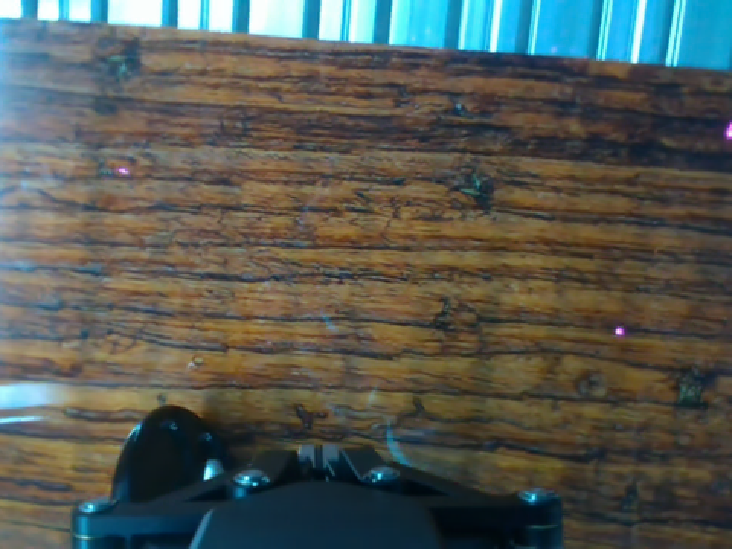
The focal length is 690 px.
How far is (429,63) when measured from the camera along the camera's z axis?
389 mm

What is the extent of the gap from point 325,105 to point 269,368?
0.520ft

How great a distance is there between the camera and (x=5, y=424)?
1.358 ft

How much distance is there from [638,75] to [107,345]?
1.130 feet

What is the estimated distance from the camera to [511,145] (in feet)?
1.306

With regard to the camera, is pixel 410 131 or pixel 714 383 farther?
pixel 714 383

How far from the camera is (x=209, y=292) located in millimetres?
406

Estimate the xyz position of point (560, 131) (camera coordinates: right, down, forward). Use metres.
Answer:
(0.110, -0.081, 0.398)

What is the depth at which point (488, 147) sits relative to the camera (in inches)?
15.65

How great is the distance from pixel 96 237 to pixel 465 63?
235mm

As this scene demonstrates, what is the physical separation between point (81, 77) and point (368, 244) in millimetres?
189

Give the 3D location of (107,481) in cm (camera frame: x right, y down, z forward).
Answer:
(-16.0, 12.8, 42.2)

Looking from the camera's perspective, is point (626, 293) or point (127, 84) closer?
point (127, 84)

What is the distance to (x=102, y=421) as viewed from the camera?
41.6 centimetres

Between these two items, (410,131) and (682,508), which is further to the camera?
(682,508)

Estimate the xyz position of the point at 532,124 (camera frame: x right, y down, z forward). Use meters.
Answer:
(0.095, -0.085, 0.397)

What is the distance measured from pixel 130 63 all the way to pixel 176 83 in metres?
0.028

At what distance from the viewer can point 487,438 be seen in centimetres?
42.5

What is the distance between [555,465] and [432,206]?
0.176m

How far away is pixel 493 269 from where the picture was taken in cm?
40.9

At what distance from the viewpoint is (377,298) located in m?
0.410
